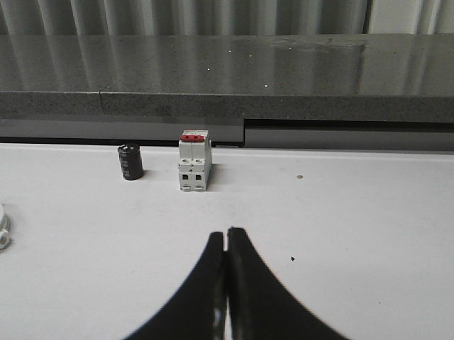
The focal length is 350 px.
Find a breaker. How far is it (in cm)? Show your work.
Pixel: (194, 144)
Endpoints: (195, 130), (195, 190)
Size in the image = 190 - 130 = 60 px
Physical size ~ 8.1 cm
Depth = focal length * physical size / size in the image = 350 * 8.1 / 60 = 47.2 cm
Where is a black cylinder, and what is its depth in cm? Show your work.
Pixel: (128, 151)
Endpoints: (128, 143), (133, 179)
Size in the image = sqrt((133 - 128)**2 + (179 - 143)**2) = 36 px
Physical size ~ 5.2 cm
Depth = focal length * physical size / size in the image = 350 * 5.2 / 36 = 50.6 cm
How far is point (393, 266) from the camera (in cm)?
34.7
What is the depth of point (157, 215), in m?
0.430
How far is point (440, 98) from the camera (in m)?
0.499
